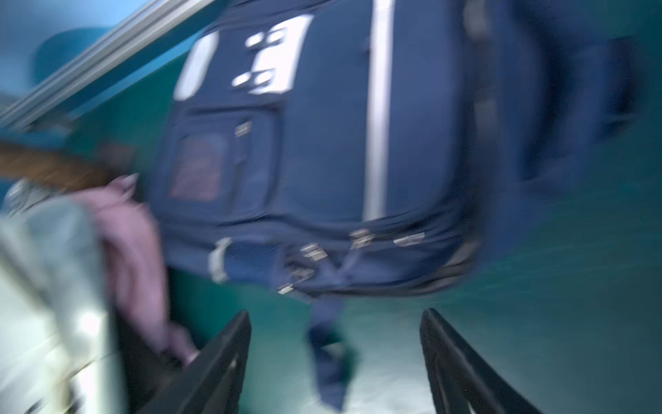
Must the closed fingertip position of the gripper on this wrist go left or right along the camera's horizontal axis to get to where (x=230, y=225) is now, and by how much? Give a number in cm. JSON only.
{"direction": "left", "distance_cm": 10.8}

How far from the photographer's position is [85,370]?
21.8cm

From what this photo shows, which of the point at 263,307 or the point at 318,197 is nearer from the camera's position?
the point at 318,197

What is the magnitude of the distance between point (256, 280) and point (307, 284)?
5.8cm

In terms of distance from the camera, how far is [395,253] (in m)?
0.178

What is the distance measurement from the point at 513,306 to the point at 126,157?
0.615 m

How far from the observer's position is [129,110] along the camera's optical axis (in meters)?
0.477

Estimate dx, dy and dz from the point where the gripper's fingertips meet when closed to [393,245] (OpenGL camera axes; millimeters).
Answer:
(49, 18, -85)

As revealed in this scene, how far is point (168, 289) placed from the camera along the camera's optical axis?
12.72 inches

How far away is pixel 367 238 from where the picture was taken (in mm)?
189

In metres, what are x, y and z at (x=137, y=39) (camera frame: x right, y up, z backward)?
(-0.337, 0.261, -0.404)

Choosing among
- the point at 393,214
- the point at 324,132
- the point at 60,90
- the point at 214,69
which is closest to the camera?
the point at 393,214

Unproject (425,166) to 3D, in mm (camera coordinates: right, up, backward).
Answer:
(76, 25, -184)

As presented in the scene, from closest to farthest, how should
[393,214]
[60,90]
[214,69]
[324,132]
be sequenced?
[393,214] → [324,132] → [214,69] → [60,90]

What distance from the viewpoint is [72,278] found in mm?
236

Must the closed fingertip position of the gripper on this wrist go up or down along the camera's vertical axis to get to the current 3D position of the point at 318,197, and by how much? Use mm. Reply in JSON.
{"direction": "up", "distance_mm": 53}

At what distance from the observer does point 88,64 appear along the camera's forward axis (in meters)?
0.446

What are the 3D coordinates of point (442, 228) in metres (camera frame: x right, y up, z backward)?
(0.084, -0.020, -0.173)

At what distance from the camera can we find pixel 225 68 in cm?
31.1

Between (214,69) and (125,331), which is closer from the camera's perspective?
(125,331)

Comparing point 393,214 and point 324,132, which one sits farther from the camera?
point 324,132

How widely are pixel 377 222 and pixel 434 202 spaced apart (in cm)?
4.5

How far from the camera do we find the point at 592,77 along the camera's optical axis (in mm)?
143

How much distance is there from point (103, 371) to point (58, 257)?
115 millimetres

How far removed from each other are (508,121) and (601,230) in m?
0.107

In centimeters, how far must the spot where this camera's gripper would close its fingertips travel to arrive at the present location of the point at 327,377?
16.3

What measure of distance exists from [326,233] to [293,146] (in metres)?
0.091
